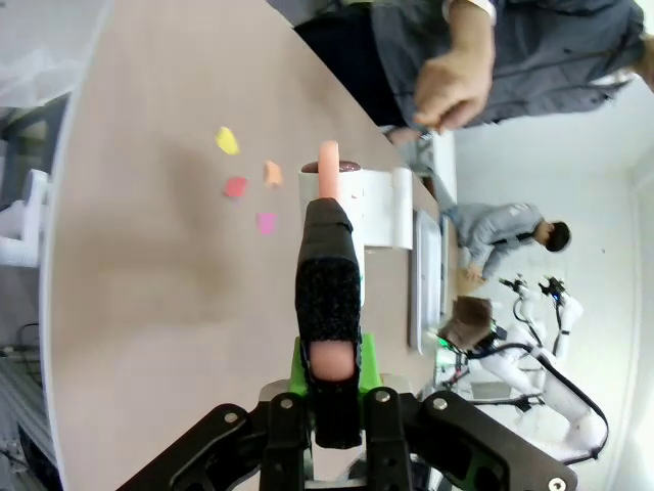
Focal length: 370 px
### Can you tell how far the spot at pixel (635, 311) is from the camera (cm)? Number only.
301.4

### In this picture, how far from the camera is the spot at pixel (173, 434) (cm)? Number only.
24.2

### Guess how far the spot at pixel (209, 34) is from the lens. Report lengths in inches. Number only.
10.4

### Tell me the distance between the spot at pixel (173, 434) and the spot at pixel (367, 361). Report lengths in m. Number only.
0.200

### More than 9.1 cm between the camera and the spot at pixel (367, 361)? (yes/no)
Yes.

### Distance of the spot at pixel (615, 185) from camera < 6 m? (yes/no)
Yes.

